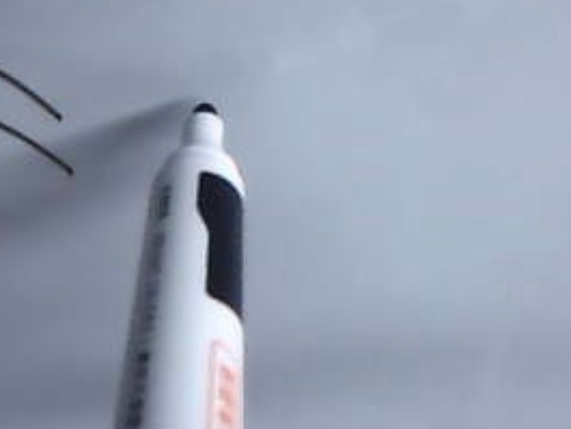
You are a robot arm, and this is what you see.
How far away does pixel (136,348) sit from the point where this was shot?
125 millimeters.

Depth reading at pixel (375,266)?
196 millimeters.

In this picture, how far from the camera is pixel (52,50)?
199 millimeters.

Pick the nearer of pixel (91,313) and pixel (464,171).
Pixel (464,171).

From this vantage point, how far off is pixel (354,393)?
216 millimeters.

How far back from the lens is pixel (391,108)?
175 millimeters.

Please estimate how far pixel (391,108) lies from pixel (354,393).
70 millimeters.

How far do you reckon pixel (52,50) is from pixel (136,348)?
94 millimeters.

